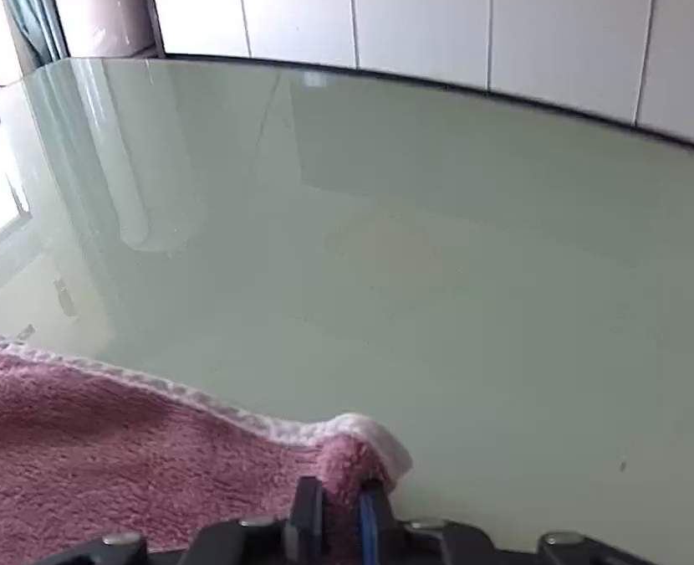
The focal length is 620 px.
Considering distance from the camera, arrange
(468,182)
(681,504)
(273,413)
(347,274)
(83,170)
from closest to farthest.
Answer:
(681,504), (273,413), (347,274), (468,182), (83,170)

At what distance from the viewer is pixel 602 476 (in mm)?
180

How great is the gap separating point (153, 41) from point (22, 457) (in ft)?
7.094

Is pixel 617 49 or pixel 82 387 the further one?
pixel 617 49

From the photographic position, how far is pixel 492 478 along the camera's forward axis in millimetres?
184

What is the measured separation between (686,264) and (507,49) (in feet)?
3.977

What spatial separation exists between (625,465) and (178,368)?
0.539ft

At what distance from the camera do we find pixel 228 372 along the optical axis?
22.6 cm

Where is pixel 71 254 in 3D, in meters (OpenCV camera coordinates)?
(-0.140, -0.017, 0.296)

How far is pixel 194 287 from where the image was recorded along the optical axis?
26.6 centimetres

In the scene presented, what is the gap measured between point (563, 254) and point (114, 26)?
2.080m

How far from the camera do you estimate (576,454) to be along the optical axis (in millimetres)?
187

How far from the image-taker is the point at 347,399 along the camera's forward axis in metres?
0.212

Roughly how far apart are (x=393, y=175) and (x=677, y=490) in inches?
8.41

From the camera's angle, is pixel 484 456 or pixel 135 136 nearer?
pixel 484 456

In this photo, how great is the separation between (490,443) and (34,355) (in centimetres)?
18.2

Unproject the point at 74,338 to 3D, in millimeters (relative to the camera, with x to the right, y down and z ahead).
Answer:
(-116, 22, 247)

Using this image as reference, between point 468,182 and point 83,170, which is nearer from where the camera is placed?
point 468,182

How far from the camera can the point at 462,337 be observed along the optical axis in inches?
9.15

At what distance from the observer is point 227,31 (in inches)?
68.12

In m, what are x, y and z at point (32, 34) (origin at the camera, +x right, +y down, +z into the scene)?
(-1.132, -0.936, 1.944)

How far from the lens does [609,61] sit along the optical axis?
1.207 metres

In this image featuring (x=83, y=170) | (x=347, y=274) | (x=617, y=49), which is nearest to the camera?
(x=347, y=274)
